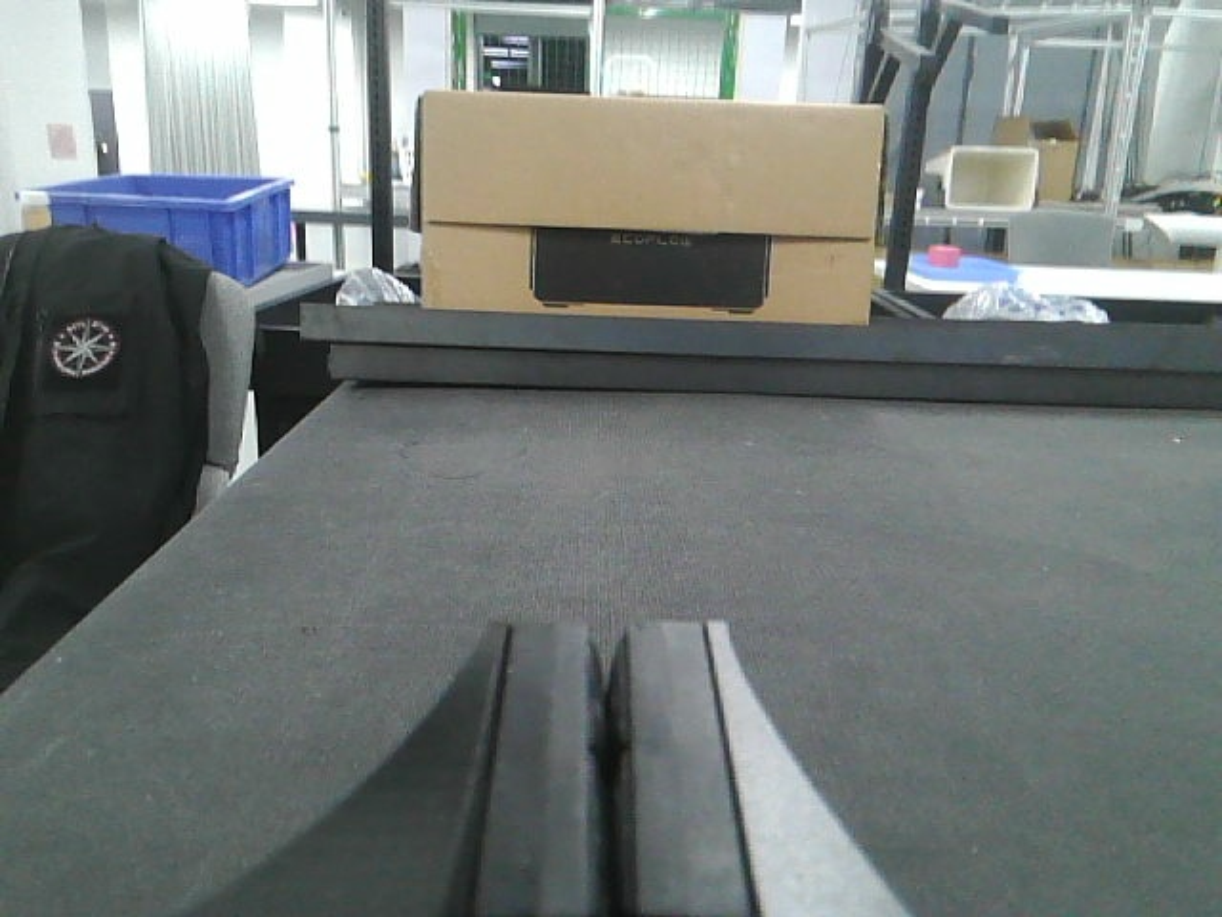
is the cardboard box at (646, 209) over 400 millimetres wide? No.
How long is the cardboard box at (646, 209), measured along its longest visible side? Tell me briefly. Roughly 447 millimetres at its longest.
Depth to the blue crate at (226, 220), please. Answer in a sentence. The blue crate at (226, 220) sits about 1402 millimetres away.
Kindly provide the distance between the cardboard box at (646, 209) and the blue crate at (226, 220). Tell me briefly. About 767 millimetres.
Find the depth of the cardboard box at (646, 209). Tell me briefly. 919 millimetres or so.
